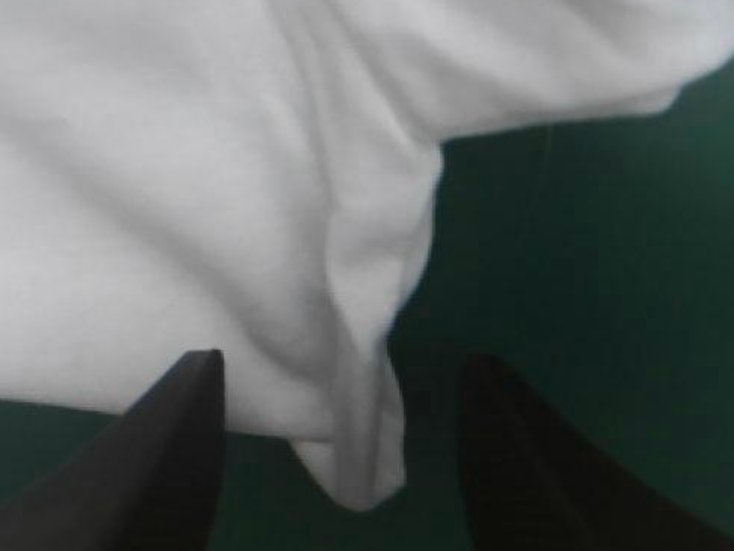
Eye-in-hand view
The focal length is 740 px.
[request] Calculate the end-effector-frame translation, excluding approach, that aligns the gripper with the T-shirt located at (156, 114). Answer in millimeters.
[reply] left 29 millimetres; up 46 millimetres
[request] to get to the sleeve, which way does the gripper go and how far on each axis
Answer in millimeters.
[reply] right 21 millimetres; up 64 millimetres; back 1 millimetre
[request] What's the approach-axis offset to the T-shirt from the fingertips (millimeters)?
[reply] around 12 millimetres
